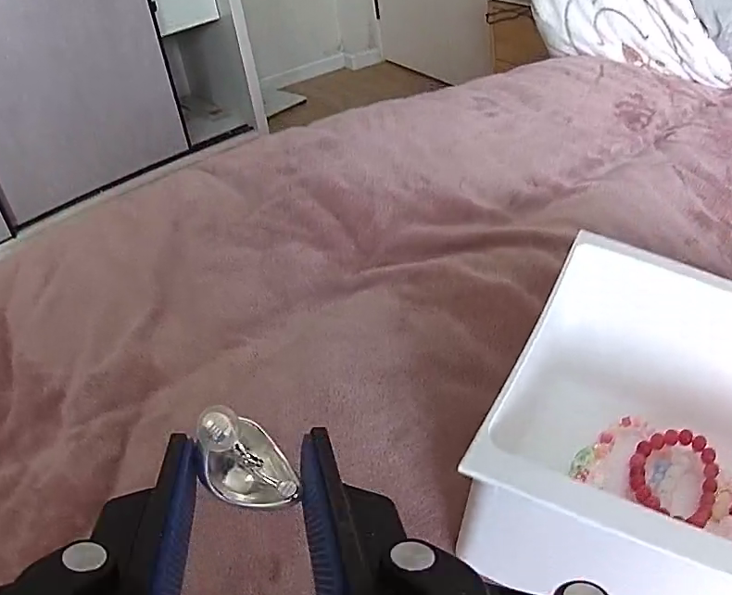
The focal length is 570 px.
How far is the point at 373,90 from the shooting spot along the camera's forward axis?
7.321 feet

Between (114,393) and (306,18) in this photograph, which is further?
(306,18)

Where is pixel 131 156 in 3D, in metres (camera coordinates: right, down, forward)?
(-0.682, -0.425, 1.544)

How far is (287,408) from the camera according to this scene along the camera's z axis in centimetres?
32.6

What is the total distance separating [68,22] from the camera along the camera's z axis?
1.234 meters

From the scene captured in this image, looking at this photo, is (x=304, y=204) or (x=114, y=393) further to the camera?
(x=304, y=204)

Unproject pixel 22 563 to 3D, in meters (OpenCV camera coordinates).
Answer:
(-0.180, 0.148, 0.243)

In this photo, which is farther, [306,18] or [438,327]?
[306,18]

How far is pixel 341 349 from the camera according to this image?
358 millimetres

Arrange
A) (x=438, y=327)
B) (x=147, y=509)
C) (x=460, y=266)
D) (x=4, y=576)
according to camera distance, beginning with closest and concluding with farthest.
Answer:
(x=147, y=509) < (x=4, y=576) < (x=438, y=327) < (x=460, y=266)

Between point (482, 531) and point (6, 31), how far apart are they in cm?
154.2

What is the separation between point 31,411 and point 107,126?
1360mm

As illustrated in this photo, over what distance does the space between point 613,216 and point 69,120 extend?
4.706 feet

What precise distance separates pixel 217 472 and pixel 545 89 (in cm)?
64.9

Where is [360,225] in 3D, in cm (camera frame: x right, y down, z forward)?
(-0.3, -5.5, 44.1)

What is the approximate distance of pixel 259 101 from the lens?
169.8 centimetres

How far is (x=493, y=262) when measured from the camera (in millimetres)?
422

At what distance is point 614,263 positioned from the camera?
299mm

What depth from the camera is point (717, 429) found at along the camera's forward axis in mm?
307

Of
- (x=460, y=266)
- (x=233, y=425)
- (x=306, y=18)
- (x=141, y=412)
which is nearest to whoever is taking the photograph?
(x=233, y=425)

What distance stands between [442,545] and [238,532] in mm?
105

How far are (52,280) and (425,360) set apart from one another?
0.983ft

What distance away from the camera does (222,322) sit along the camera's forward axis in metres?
0.380
